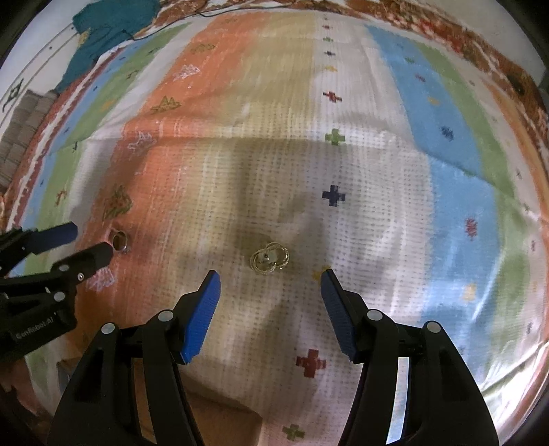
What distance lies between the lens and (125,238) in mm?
150

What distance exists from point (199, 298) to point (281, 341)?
2.62 inches

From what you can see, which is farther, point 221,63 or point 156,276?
point 221,63

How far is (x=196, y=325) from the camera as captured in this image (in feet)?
0.251

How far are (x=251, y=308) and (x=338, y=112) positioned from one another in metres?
0.181

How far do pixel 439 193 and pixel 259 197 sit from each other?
0.505ft

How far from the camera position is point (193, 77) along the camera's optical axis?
21.1cm

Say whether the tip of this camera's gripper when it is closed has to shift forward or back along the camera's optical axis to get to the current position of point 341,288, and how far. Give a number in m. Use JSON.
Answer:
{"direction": "back", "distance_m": 0.034}

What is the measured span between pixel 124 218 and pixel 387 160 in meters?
0.232

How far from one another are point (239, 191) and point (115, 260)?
4.97 inches

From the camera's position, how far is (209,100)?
191 millimetres

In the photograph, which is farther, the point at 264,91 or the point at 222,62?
the point at 222,62

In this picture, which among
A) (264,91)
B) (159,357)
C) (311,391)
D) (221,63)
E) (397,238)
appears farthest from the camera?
(221,63)

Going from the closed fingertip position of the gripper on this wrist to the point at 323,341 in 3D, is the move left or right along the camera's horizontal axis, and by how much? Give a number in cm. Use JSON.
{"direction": "right", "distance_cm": 3.1}

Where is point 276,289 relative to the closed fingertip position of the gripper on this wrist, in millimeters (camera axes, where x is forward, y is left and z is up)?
(4, 0, -6)

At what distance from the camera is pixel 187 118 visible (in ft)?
0.605

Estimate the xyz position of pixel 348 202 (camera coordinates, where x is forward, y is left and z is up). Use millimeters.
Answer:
(144, -53, 15)

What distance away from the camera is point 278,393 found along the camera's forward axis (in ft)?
0.358

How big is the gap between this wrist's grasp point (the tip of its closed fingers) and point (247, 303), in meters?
0.025

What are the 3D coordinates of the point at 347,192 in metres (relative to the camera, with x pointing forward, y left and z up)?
(0.147, -0.054, 0.023)

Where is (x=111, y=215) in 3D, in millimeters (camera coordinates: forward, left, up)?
(156, 153, 8)

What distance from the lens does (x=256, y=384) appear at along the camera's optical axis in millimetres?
114

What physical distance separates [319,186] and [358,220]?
3.7 cm

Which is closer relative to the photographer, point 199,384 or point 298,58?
point 199,384

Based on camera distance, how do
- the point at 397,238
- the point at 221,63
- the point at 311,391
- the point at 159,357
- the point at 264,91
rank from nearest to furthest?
the point at 159,357
the point at 311,391
the point at 397,238
the point at 264,91
the point at 221,63

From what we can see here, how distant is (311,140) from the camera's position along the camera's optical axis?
0.534 ft

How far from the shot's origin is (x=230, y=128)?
6.89 inches
